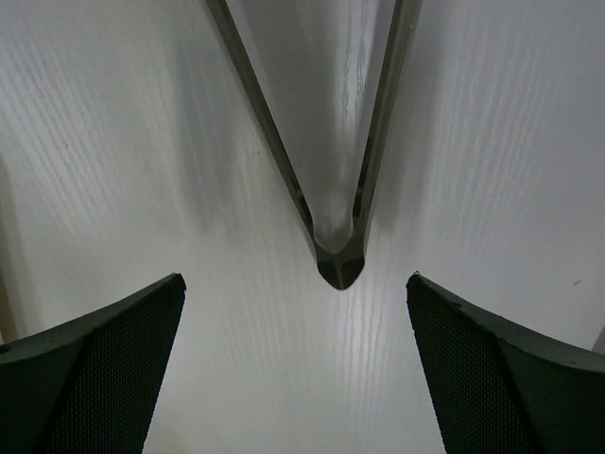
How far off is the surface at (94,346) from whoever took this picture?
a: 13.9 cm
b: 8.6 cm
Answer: b
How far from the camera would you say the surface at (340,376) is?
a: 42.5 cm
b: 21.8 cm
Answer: b
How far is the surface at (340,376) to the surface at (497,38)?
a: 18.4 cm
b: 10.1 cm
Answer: a
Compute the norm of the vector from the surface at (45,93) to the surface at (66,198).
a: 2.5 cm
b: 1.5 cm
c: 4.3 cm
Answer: c
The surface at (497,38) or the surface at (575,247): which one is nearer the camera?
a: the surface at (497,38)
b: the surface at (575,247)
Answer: a
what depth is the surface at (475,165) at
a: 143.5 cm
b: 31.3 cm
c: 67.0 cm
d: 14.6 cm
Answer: d
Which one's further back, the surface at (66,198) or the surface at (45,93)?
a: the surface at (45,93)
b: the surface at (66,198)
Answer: b
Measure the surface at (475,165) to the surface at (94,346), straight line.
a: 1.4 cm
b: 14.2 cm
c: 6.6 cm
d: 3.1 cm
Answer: b
